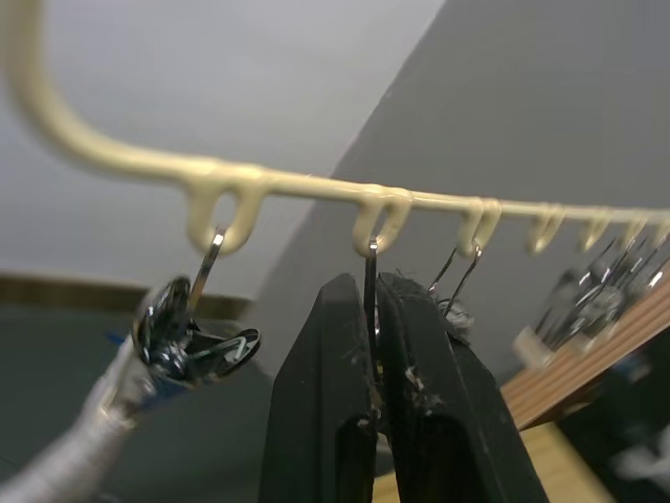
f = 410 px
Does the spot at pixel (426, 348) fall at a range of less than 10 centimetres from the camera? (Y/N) Y.
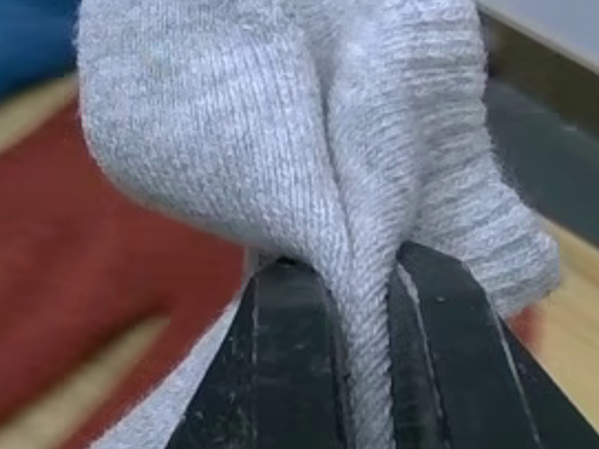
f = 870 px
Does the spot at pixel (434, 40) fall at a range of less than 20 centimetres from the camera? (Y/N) Y.
